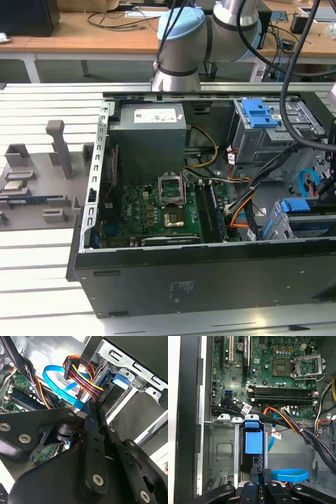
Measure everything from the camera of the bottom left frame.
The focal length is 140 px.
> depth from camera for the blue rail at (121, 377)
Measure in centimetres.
Roughly 14.1 cm from the viewpoint.
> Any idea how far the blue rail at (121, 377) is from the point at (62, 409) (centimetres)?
It comes to 7.1 cm.
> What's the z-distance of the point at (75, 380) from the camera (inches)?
I'd say 6.2 in.
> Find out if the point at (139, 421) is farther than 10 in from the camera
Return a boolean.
false
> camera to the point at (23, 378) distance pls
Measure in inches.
The depth is 11.9 in.
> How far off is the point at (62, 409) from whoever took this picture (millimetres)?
Maybe 116 mm.
